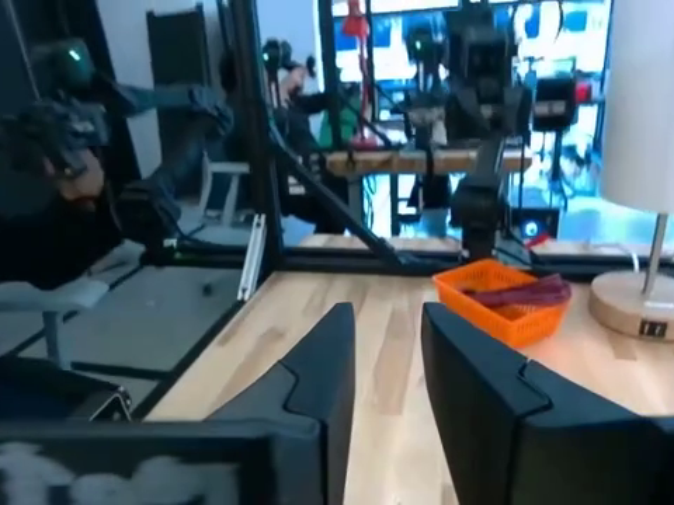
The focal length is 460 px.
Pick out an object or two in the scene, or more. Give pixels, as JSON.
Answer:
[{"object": "orange basket", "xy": [499, 324]}]

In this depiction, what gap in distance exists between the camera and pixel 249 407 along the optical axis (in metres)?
0.062

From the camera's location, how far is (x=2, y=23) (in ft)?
8.624

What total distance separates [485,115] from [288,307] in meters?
0.401

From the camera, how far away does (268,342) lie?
2.035 ft

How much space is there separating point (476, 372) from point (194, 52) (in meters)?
4.112

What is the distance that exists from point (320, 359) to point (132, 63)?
13.340ft

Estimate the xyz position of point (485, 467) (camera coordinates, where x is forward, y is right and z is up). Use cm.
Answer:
(7.5, 2.5, -3.6)

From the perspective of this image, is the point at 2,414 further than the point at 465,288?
No

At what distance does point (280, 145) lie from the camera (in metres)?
0.758

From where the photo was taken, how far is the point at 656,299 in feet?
1.930

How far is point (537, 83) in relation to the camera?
485mm

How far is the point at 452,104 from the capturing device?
0.490 metres

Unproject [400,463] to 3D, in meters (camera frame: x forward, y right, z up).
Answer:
(0.417, 0.059, -0.195)

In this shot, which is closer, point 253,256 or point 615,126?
point 615,126

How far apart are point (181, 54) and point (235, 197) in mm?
3322

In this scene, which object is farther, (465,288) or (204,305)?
(204,305)

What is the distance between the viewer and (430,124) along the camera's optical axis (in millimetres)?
510
